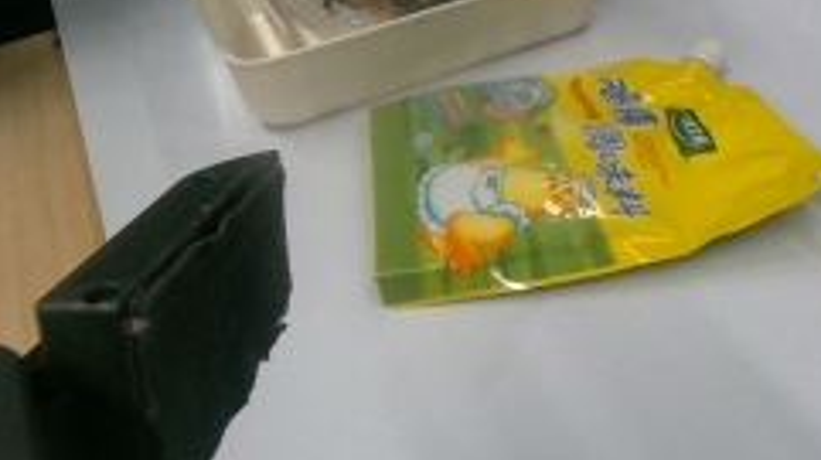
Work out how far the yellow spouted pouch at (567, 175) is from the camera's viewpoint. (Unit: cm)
33.3 cm

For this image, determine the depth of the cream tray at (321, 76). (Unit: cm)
38.1 cm

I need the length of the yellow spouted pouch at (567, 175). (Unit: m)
0.200 m

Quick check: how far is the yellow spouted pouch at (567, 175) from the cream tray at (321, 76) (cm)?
14.0 cm

